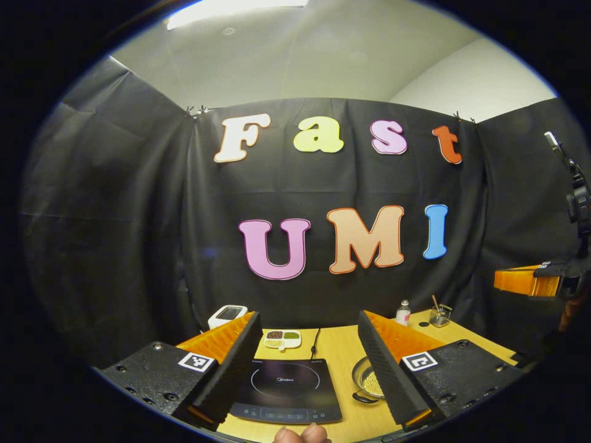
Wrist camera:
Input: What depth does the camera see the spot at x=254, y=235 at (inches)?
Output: 31.1 in
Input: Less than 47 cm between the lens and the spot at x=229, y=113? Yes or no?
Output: no
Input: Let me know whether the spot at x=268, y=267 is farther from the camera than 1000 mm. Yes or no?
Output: no
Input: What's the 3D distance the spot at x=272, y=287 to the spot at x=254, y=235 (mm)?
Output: 258 mm
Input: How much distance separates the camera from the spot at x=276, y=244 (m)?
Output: 0.788 m
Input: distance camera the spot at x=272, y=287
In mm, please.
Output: 784 mm
